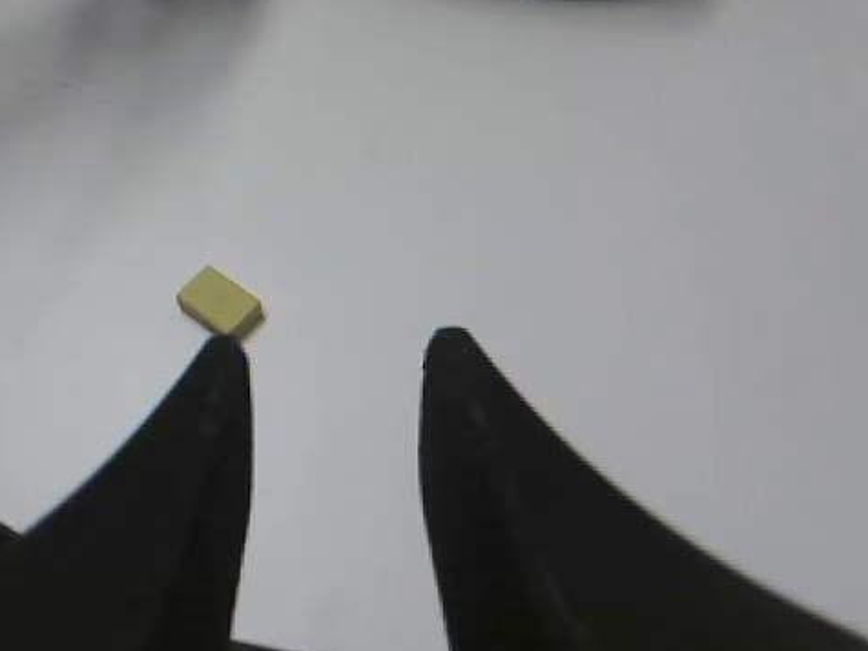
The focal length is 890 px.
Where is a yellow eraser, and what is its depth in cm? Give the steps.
Pixel: (212, 298)
Edge pixels: (189, 283), (252, 327)
Span in the image = √((252 - 189)² + (327 - 283)²) = 77 px
Physical span ≈ 3.4 cm
Distance from the camera = focal length × physical span / span in the image = 890 × 3.4 / 77 = 39.3 cm
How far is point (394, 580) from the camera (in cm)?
32.2
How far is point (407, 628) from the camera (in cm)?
31.2
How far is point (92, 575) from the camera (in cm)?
6.7
